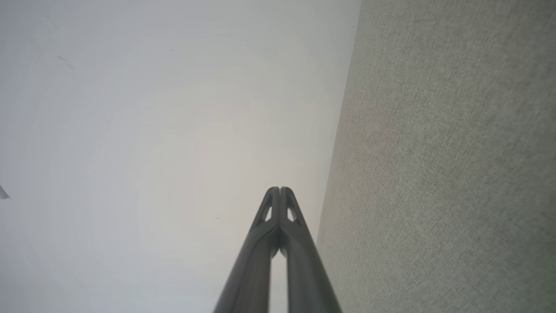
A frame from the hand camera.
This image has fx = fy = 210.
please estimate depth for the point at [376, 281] 240 mm
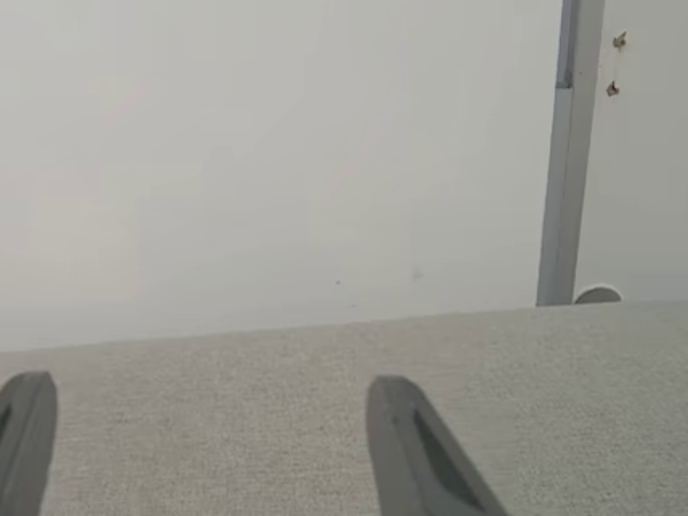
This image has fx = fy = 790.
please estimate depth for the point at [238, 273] 656 mm
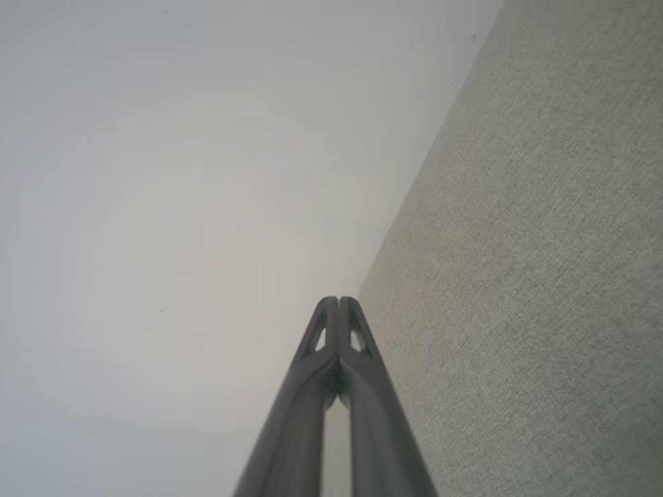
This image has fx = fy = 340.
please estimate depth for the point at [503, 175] 234 mm
